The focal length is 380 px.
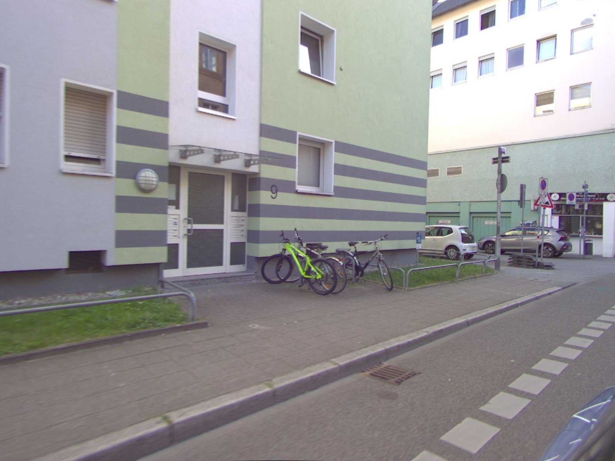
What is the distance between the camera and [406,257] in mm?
12723

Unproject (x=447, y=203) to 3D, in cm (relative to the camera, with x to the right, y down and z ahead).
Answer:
(953, -179, 2703)

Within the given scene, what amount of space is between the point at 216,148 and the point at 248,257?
2470 mm

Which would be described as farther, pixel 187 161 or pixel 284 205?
pixel 284 205

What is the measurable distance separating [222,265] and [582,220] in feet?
72.7

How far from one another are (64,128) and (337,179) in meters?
6.23

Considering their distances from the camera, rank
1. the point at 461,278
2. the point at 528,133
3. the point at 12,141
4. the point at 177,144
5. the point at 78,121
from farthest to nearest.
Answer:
the point at 528,133 → the point at 461,278 → the point at 177,144 → the point at 78,121 → the point at 12,141

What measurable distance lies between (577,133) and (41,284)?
25404 mm

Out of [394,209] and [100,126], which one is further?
[394,209]

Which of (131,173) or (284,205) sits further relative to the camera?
(284,205)

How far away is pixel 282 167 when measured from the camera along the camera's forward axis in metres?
8.61

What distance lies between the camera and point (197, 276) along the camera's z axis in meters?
7.25

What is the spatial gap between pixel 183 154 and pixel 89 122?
1.62 meters

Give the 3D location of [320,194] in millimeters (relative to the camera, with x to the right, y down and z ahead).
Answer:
(306, -867, 9533)

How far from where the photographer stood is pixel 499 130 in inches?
970

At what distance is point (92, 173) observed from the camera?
583cm

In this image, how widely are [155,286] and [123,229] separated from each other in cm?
110

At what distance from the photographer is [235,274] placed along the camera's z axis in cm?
791

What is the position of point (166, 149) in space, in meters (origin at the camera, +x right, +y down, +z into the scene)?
(-2.53, -1.40, 6.64)

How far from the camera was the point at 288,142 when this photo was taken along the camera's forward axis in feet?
28.6

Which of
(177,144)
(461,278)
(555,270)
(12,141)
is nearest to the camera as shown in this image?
(12,141)

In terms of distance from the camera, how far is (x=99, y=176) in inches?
233

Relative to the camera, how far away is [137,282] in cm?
644
